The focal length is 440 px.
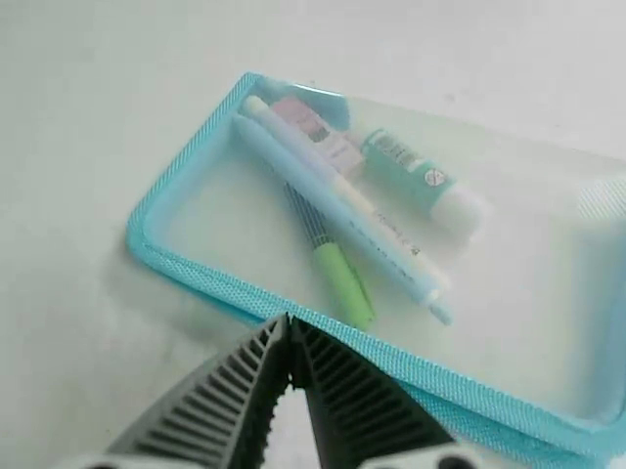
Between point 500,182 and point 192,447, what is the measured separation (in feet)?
0.648

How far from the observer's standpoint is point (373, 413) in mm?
94

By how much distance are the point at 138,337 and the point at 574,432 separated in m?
0.179

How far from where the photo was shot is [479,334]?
185mm

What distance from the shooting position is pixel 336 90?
27.7 centimetres

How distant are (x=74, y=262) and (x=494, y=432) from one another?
0.673ft

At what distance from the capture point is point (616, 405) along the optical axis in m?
0.167

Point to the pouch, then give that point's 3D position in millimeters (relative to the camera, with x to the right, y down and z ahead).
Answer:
(186, 176), at (-73, -34, 254)

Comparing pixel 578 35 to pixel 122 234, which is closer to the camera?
pixel 122 234

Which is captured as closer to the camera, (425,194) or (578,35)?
(425,194)

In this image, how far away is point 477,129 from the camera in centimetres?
24.6

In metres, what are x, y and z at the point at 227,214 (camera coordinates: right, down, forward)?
(-0.046, -0.011, 0.236)

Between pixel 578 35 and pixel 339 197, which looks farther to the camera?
pixel 578 35

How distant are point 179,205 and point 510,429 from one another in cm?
19.0

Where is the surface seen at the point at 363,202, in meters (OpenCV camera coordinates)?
(0.026, -0.016, 0.223)

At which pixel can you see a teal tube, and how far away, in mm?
[415,176], 230 mm

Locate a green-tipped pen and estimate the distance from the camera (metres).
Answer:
[336, 275], 0.207 metres

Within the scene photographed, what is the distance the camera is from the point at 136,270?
0.728 feet

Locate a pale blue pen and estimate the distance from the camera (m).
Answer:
(342, 210), 0.222 m

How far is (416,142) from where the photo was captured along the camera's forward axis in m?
0.250

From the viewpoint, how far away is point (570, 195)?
0.218 m
